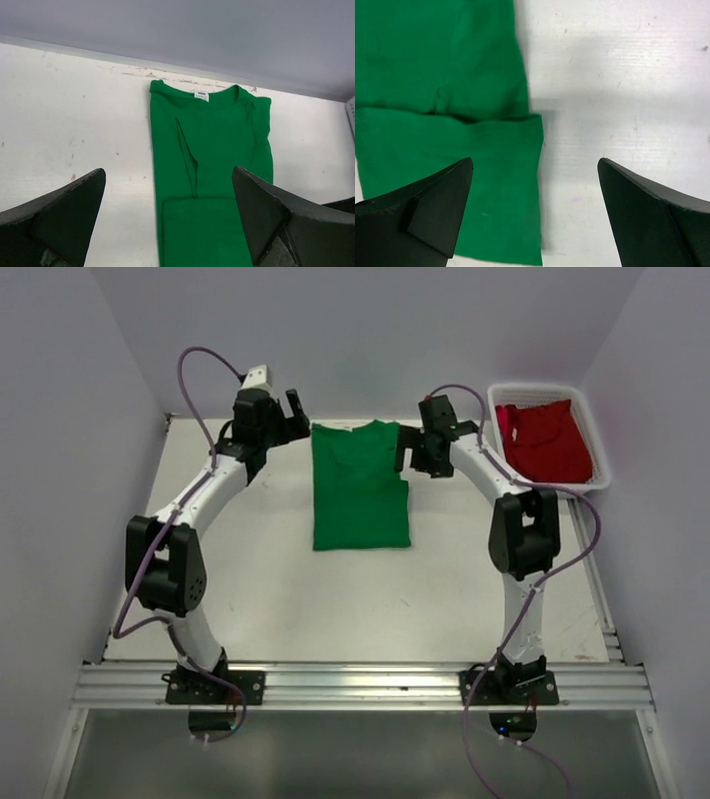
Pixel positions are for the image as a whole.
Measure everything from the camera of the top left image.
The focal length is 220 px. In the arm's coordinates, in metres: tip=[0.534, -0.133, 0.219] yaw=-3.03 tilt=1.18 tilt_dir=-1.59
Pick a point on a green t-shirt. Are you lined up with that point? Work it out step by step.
Green t-shirt: pixel (214, 144)
Going straight down, the gripper lands at: (133, 190)
Gap right in the image ≈ 0.139 m
Gap up in the image ≈ 0.085 m
Image right, in the arm's axes = (cos(yaw), sin(yaw)) = (cos(-3.03), sin(-3.03)) = (-0.994, -0.111)
Image up, in the arm's axes = (-sin(yaw), cos(yaw)) = (0.111, -0.994)
Move = gap right × image right + gap up × image up = 0.139 × (-0.994, -0.111) + 0.085 × (0.111, -0.994) = (-0.129, -0.100) m
Target = tip + move = (0.534, -0.133) + (-0.129, -0.100) = (0.405, -0.233) m
Distance to move = √((-0.129)² + (-0.100)²) = 0.163 m
Lined up (within 0.02 m)? 0.163 ≥ 0.02, so no
